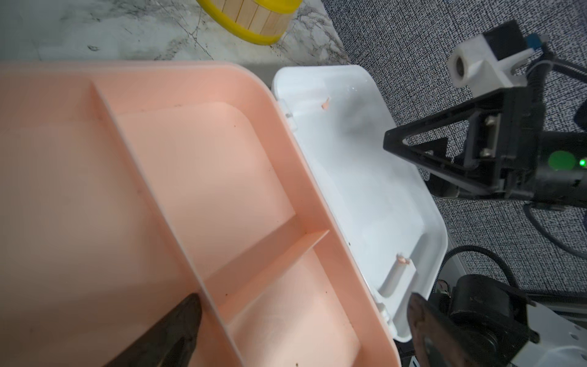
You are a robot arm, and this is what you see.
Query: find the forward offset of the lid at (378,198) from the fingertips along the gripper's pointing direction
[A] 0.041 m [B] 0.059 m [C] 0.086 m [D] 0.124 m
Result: [D]
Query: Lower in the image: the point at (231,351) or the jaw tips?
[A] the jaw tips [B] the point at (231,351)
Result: [B]
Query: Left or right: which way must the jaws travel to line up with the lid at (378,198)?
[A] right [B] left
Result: [A]
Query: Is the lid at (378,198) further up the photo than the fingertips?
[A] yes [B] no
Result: [A]
